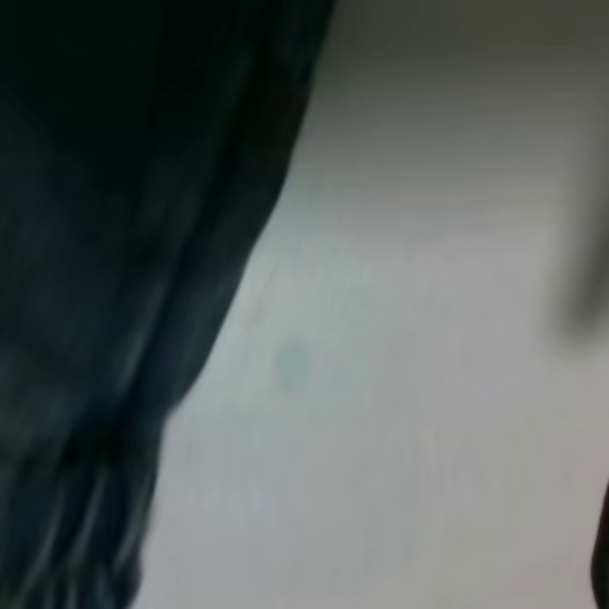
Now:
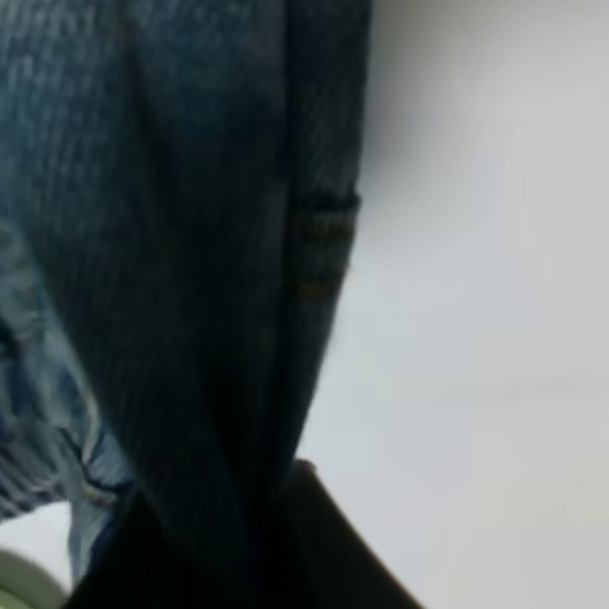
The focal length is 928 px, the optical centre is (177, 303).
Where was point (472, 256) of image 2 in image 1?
out of view
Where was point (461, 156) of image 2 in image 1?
out of view
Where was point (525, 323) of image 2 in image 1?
out of view
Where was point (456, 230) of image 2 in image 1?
out of view
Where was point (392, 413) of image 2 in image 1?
out of view
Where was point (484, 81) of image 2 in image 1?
out of view
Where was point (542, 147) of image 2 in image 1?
out of view
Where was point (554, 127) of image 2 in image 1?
out of view
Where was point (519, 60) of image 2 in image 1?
out of view
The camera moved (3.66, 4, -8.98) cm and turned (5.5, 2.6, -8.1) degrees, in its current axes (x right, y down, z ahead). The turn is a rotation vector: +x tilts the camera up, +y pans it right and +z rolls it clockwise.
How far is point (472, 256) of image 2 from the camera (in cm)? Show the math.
In image 1: out of view, so can't triangulate
Depth by eye: about 23.2 cm
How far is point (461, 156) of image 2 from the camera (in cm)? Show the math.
In image 1: out of view, so can't triangulate
Depth by eye: about 21.6 cm
